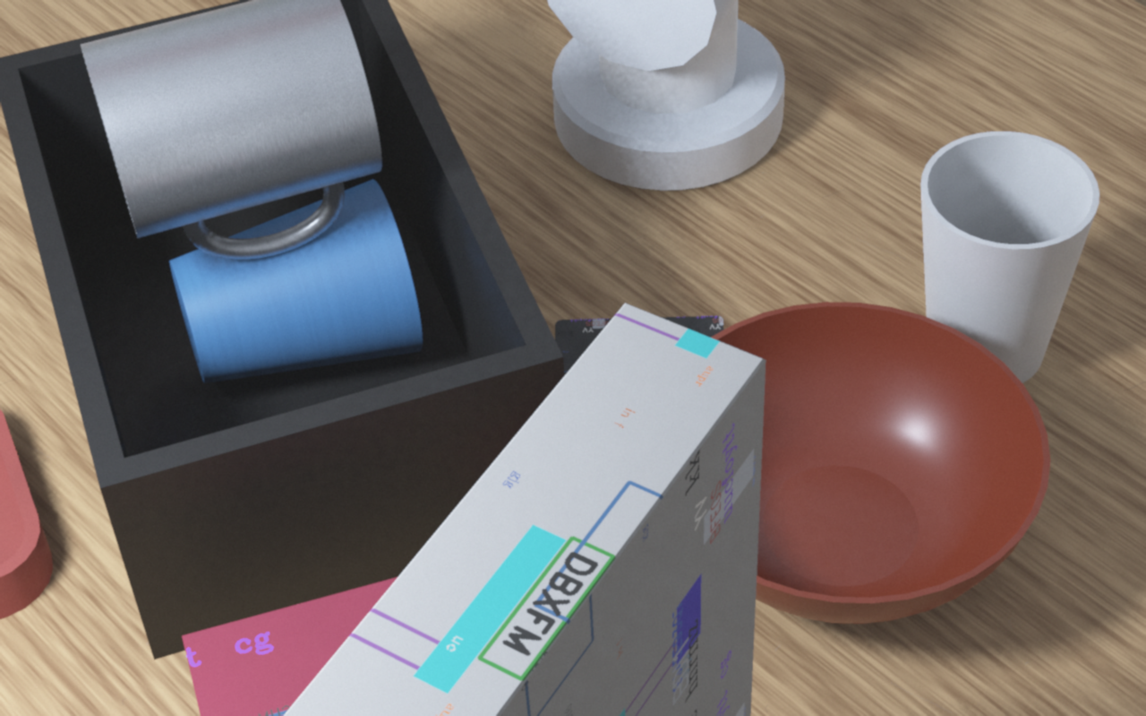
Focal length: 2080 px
A string stretched from pixel (376, 374) to the mug at (236, 118) would measure 191 millimetres.
A string stretched from the bowl at (885, 461) to the cup at (303, 296) would measure 287 millimetres.
A string stretched from pixel (677, 554) to pixel (149, 595) would measure 337 millimetres.
A string stretched from pixel (796, 527) to pixel (1109, 651) would measure 150 millimetres.
A string stretched from pixel (447, 52) to pixel (182, 584) would measure 437 millimetres.
